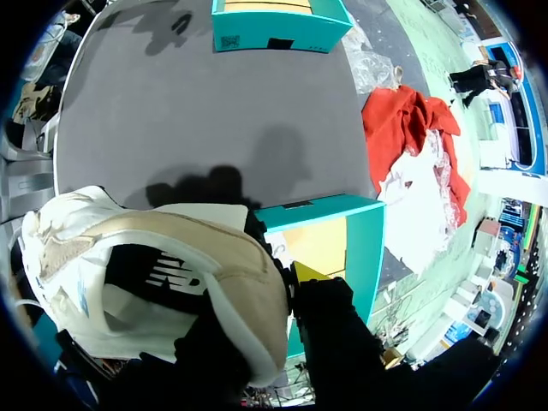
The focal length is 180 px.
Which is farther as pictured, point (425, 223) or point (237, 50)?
point (425, 223)

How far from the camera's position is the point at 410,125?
130.0 centimetres

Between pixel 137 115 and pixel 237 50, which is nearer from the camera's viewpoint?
pixel 137 115

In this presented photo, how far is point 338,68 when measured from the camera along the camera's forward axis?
388 millimetres

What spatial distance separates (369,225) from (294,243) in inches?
7.01

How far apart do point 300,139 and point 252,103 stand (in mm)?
137

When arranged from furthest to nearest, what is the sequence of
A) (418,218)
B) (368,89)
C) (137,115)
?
(418,218) → (368,89) → (137,115)

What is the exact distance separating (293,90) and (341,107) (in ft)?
0.43

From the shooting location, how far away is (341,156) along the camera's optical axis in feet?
1.39

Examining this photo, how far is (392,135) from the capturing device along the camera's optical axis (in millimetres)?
1301

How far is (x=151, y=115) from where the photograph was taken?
0.31m

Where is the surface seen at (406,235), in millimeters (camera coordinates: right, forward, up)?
(1285, 1466, -380)

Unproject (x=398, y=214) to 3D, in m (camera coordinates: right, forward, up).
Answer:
(1.105, 1.401, -0.159)

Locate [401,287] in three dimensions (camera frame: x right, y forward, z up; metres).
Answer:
(1.546, 1.688, -1.134)

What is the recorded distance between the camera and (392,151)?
132.6 cm

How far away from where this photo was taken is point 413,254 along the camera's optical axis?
1.55 meters

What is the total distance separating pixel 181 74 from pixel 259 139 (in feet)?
0.85

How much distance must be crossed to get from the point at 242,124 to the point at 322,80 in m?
0.24

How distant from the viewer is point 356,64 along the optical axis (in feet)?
3.81

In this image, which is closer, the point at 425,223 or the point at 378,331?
the point at 425,223

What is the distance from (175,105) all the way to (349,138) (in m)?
0.43

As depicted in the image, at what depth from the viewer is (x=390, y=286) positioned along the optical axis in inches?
63.12

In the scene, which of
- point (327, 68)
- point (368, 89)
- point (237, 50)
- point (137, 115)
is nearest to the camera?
point (137, 115)
